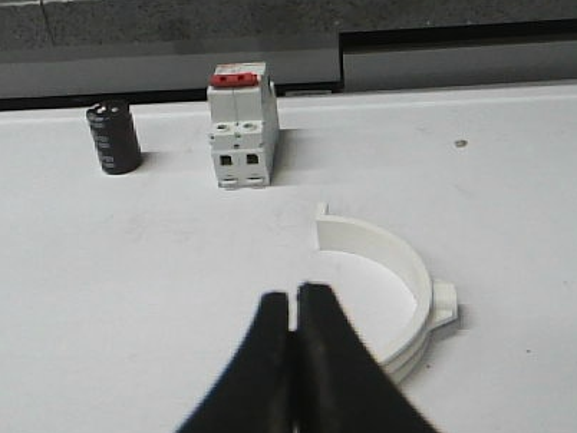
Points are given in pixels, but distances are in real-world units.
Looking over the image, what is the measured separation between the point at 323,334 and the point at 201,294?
30.0 centimetres

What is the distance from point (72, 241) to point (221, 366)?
0.498 feet

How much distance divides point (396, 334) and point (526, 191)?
5.78 inches

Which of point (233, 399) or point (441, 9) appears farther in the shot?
point (441, 9)

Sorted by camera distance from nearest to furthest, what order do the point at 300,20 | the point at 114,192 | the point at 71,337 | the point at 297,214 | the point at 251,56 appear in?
the point at 71,337 < the point at 297,214 < the point at 114,192 < the point at 300,20 < the point at 251,56

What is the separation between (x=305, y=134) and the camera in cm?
52.6

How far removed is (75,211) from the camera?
1.551ft

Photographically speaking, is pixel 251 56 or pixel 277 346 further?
pixel 251 56

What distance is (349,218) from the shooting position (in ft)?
1.31

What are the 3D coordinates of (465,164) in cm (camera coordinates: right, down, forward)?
(11.9, -3.5, 47.1)

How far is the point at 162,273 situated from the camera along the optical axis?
410mm

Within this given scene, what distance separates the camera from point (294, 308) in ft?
1.01

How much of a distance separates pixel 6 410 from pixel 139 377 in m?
0.06

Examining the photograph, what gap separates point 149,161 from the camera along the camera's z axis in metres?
0.52

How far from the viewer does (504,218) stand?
0.42 metres

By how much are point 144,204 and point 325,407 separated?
40.1 centimetres

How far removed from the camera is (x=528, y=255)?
1.279ft

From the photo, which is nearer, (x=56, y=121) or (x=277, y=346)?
(x=277, y=346)

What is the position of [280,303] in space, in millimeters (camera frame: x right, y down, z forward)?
(-1, 14, 113)

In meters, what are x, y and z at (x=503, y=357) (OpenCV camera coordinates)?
(0.099, 0.064, 0.334)

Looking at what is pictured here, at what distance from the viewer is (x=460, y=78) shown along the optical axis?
56.5 cm

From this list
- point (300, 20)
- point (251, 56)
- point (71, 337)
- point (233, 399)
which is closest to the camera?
point (233, 399)
